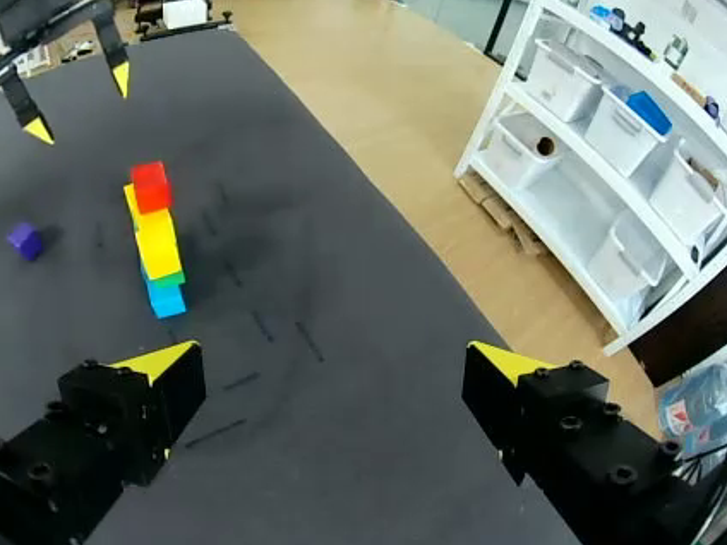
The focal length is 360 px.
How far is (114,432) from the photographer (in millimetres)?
54

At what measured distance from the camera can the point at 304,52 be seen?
2.024 metres

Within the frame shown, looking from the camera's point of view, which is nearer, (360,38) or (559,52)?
(559,52)

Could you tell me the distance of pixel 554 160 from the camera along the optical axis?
1315 millimetres

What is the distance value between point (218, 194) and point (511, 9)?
3.173 m

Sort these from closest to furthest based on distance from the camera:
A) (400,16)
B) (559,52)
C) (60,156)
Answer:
(60,156) < (559,52) < (400,16)

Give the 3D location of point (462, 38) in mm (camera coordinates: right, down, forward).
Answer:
(972, -2173, 2818)

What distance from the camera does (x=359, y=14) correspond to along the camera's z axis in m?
2.617

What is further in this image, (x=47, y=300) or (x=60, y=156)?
(x=60, y=156)

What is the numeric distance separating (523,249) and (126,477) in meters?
1.630

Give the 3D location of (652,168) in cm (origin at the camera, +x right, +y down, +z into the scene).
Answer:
(119.8, -36.8, 109.5)

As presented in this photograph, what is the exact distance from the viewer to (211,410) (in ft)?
0.919

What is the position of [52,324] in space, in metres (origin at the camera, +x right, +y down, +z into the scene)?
(-0.313, 0.068, 0.267)

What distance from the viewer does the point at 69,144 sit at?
390 millimetres

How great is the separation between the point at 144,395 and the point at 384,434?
275mm

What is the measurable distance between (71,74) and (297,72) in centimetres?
161.1

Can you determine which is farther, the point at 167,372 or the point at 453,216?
the point at 453,216

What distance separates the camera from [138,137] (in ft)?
1.407

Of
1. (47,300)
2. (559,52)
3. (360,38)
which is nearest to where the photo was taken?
(47,300)

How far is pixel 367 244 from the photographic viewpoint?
1.365 ft

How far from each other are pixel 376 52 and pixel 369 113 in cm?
84.6

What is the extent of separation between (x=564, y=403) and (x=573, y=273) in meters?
1.501

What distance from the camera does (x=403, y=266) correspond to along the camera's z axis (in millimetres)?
411
